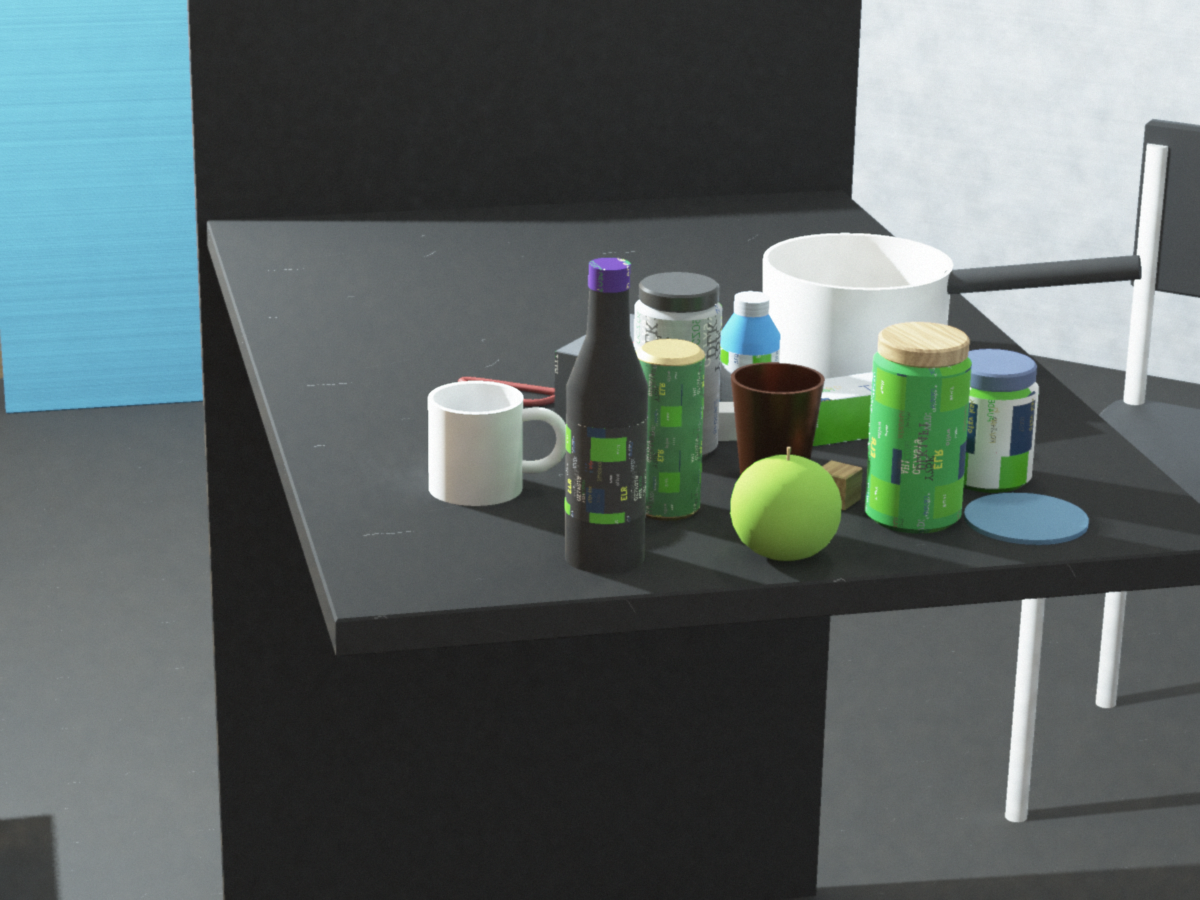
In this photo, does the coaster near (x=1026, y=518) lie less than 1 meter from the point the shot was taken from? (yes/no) No
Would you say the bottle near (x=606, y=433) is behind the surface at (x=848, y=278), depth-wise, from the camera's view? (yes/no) No
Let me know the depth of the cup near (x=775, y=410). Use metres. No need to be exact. 2.1 meters.
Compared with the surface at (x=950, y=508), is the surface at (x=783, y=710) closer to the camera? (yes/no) No
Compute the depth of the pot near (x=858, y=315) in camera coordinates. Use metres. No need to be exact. It's about 2.3 meters away.
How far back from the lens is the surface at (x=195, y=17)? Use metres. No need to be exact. About 2.8 meters from the camera.
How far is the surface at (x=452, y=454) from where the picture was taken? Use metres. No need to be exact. That's 2.1 meters.
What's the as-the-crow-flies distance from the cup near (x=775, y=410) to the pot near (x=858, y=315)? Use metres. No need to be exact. My estimate is 0.3 meters.
